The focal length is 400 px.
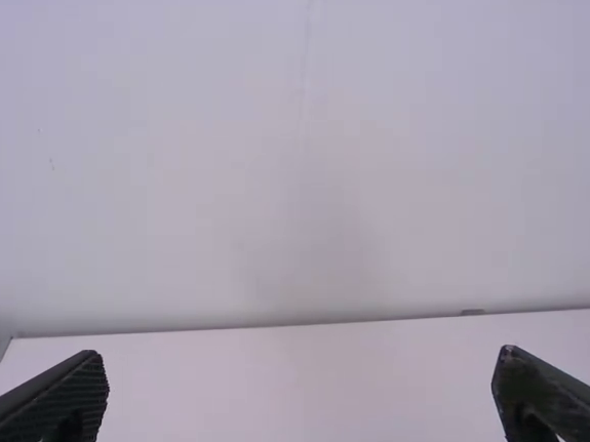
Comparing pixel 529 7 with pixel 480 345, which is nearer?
pixel 529 7

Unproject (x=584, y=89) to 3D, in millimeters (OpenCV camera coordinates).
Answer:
(253, -115, 349)

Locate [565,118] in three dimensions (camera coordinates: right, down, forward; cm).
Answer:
(24.8, -9.4, 36.4)

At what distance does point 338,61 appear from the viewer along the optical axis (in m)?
0.306

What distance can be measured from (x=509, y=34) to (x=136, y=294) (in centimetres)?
42.4

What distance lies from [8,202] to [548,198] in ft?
1.717

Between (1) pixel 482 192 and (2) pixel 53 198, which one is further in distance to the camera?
(1) pixel 482 192

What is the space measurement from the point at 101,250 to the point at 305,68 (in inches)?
10.21

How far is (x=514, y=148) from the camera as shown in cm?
37.8

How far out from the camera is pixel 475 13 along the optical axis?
11.71 inches

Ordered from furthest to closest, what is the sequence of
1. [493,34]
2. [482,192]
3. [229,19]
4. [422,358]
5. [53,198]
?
[422,358] > [482,192] > [53,198] > [493,34] > [229,19]

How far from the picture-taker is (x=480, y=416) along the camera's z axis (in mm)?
403

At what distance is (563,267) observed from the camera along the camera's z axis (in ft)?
1.629

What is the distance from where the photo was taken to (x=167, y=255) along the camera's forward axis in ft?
1.329

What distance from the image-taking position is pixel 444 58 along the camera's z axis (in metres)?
0.316

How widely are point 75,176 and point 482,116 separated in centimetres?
35.6

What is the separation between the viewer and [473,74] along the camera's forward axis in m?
0.327

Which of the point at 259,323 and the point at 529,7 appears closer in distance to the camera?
the point at 529,7

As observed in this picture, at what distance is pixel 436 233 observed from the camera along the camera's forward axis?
1.418 ft

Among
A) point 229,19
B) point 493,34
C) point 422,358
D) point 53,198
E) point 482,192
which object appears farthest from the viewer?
point 422,358

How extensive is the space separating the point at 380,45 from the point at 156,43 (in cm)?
16.4

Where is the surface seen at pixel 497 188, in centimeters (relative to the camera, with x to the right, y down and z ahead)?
(20.5, -3.3, 40.5)

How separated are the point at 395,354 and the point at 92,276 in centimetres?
33.8
